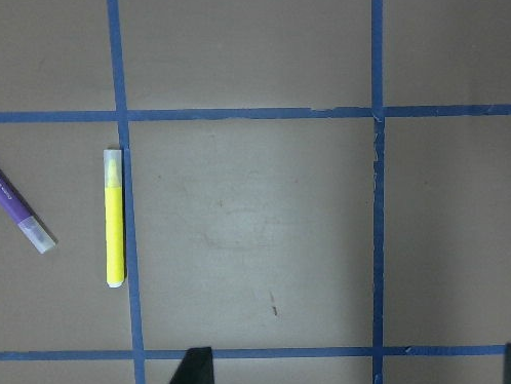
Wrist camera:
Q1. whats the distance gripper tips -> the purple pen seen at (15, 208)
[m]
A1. 0.421 m away.

